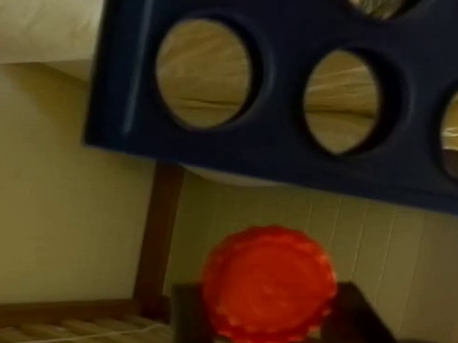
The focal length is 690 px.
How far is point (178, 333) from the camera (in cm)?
14.2
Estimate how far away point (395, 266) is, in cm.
170.3
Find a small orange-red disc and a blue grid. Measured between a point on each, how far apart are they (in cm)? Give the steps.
Small orange-red disc: pixel (268, 286), depth ≈ 15.7 cm
Blue grid: pixel (422, 37), depth ≈ 15.8 cm
Offset in the image plane ≈ 6.7 cm
Depth offset = 15.8 - 15.7 = 0.1 cm
Total distance = √(offset in the image plane² + depth offset²) = √(6.7² + 0.1²) = 6.7 cm
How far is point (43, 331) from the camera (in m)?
1.664
